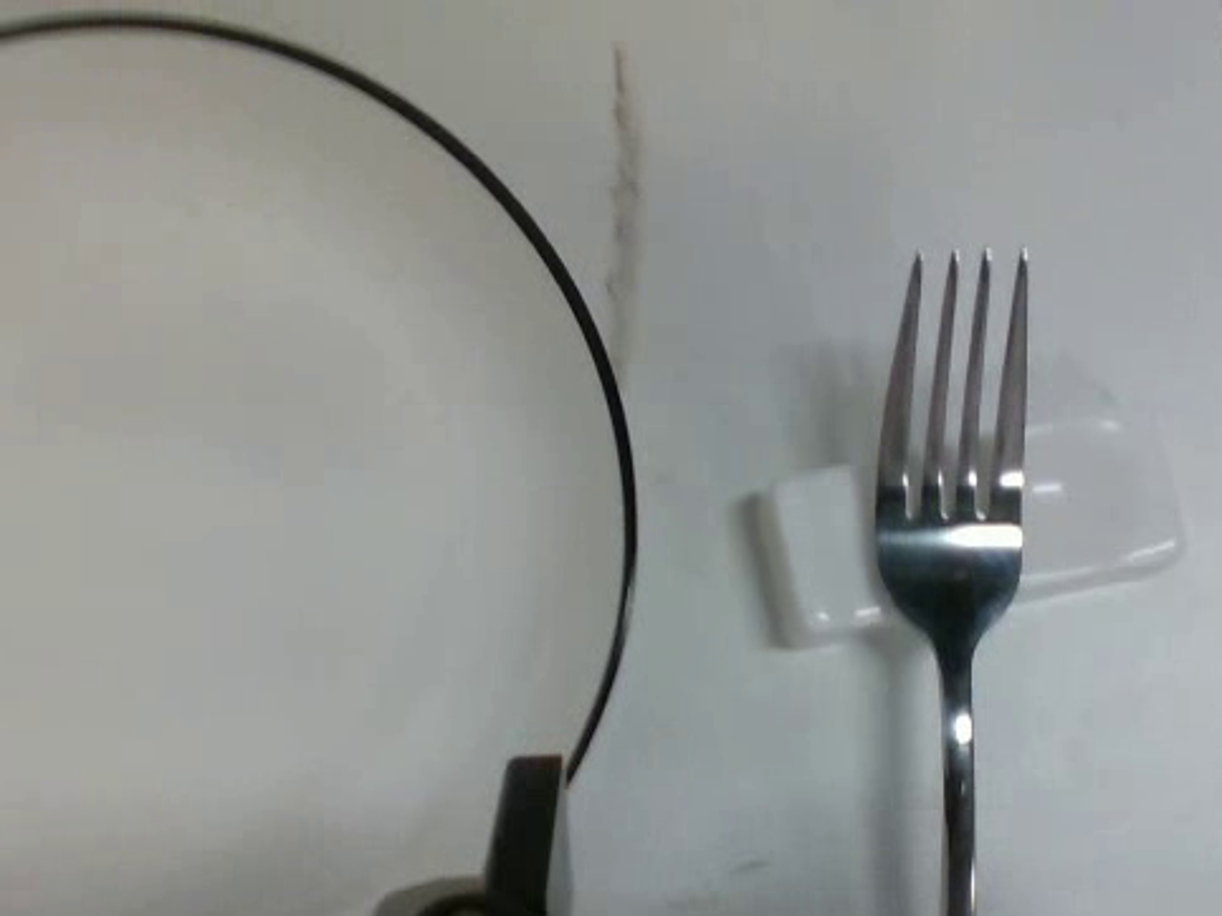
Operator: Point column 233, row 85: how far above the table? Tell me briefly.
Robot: Its height is 0.023 meters.
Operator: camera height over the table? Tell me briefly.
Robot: The camera is at 0.299 meters.
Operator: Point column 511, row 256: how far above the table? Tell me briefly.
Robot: It's 0.024 meters up.
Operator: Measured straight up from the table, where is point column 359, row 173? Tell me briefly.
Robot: It's 0.019 meters up.
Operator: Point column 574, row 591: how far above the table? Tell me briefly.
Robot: Its height is 0.019 meters.
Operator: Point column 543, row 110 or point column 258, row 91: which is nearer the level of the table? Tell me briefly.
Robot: It's point column 543, row 110.
